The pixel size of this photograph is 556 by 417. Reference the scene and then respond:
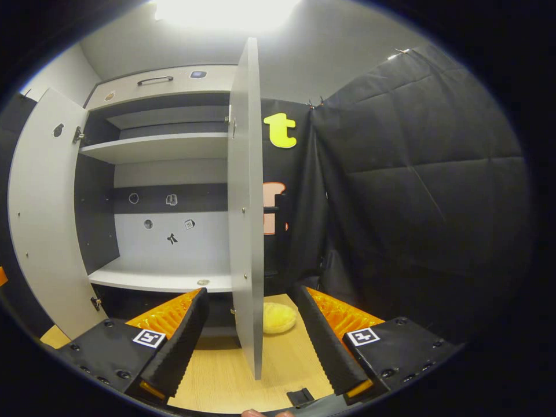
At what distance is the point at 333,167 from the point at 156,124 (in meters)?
0.886

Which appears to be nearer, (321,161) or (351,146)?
(351,146)

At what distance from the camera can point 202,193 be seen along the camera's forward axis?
76.7 centimetres

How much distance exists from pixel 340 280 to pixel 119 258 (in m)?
1.123

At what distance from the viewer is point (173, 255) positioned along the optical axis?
727 millimetres

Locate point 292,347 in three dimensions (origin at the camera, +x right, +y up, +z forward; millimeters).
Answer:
(74, -540, 472)

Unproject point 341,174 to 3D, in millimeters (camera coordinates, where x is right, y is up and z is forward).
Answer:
(311, 185, 853)

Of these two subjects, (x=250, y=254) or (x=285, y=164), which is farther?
(x=285, y=164)

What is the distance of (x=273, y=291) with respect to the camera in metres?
0.947

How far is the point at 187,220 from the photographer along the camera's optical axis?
74.9 centimetres

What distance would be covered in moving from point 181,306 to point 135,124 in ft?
2.853

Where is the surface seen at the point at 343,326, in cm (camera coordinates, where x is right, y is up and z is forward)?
(4.1, -7.7, 8.3)

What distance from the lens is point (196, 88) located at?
42.0 centimetres

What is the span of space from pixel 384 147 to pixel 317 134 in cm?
51.0

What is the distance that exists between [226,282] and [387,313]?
0.688 m

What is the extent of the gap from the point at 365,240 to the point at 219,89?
2.813 ft

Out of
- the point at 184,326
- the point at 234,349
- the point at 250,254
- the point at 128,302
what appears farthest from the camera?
the point at 128,302

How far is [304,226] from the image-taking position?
38.91 inches

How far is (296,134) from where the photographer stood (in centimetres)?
99.3

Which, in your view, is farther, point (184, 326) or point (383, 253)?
point (383, 253)

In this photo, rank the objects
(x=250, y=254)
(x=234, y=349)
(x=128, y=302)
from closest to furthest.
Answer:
(x=250, y=254) < (x=234, y=349) < (x=128, y=302)

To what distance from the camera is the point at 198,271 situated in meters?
0.597

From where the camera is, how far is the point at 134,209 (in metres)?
0.648
